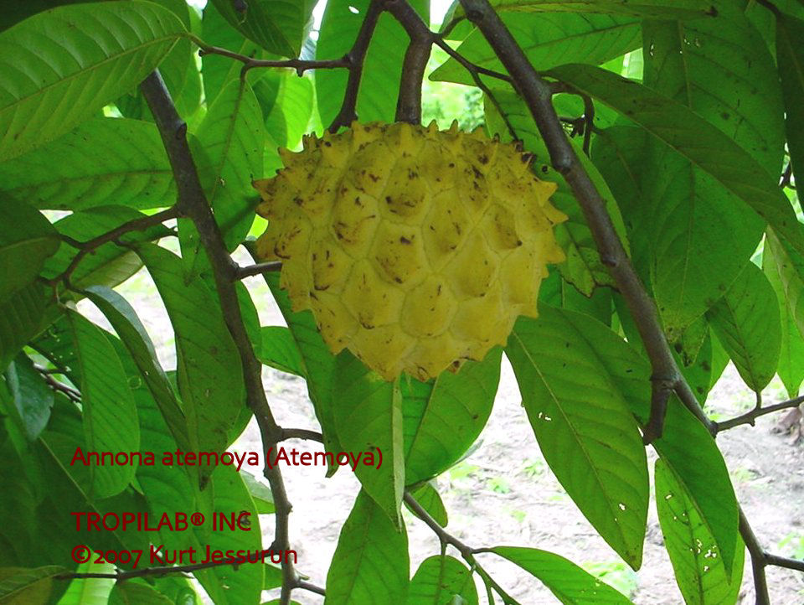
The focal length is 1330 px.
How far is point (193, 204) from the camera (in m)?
0.482
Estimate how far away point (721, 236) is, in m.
0.443
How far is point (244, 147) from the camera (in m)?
0.505
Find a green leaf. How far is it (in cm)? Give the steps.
Position in the image: (584, 423)
Opposite edges: (541, 305), (639, 564)
Size in pixels = √((639 - 541)² + (564 - 305)²) = 277 px
Real size ≈ 9.8 cm
Depth = focal length · real size / size in pixels = 1330 · 9.8 / 277 = 47.1 cm
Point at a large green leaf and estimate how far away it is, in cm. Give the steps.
Position in the image: (683, 187)
Opposite edges: (673, 338), (724, 6)
Size in pixels = √((724 - 673)² + (338 - 6)²) = 336 px
Real size ≈ 11.3 cm
Depth = focal length · real size / size in pixels = 1330 · 11.3 / 336 = 44.7 cm
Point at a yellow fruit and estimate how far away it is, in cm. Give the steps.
Position in the image: (409, 243)
Opposite edges: (259, 213), (560, 261)
Size in pixels = √((560 - 259)² + (261 - 213)²) = 305 px
Real size ≈ 9.5 cm
Depth = focal length · real size / size in pixels = 1330 · 9.5 / 305 = 41.4 cm
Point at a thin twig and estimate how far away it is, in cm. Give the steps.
Position in the image: (269, 63)
Opposite edges: (198, 49), (347, 68)
Size in pixels = √((347 - 198)² + (68 - 49)²) = 150 px
Real size ≈ 5.2 cm
Depth = focal length · real size / size in pixels = 1330 · 5.2 / 150 = 46.1 cm
